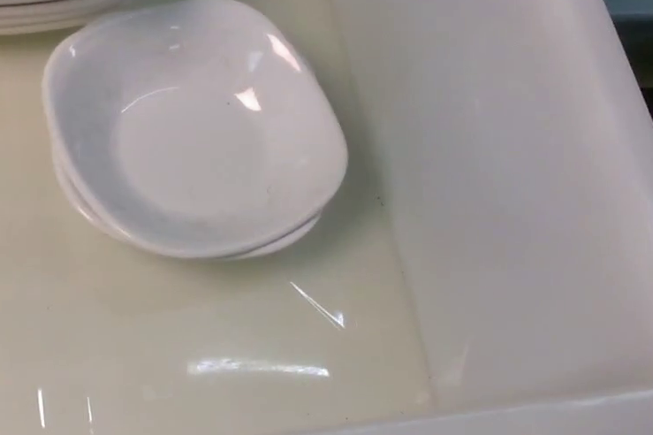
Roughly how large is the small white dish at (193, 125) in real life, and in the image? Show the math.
Actual span ≈ 12.0 cm
Edge pixels: (143, 9), (246, 250)
Span in the image = √((246 − 143)² + (250 − 9)²) = 262 px
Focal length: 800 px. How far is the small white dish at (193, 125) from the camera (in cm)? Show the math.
Depth = focal length × actual span / span in the image = 800 × 12.0 / 262 = 36.6 cm
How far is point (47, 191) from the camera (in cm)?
36.4
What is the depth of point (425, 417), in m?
0.22
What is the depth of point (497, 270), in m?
0.33
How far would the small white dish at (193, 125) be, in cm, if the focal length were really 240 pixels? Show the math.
Depth = focal length × actual span / span in the image = 240 × 12.0 / 262 = 11.0 cm
